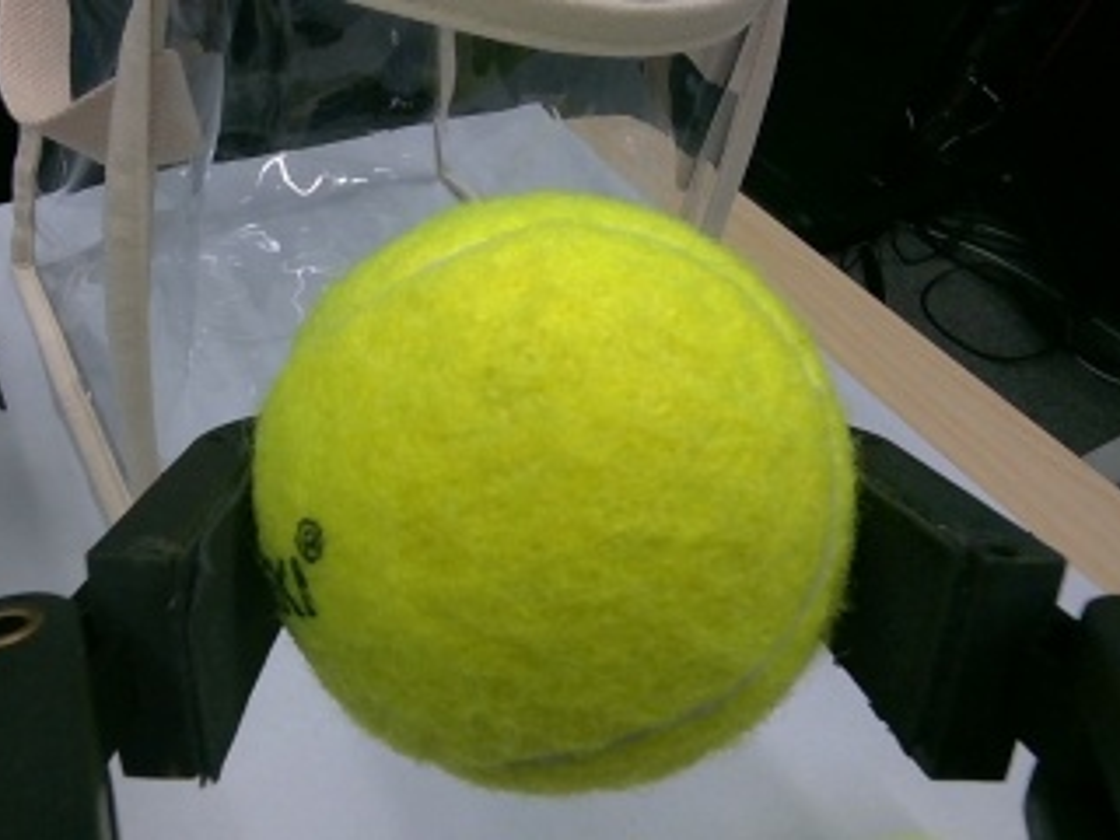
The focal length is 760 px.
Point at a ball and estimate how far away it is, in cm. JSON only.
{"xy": [554, 488], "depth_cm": 6.3}
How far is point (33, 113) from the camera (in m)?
0.223
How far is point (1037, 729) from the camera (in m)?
0.067
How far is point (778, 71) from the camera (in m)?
1.361
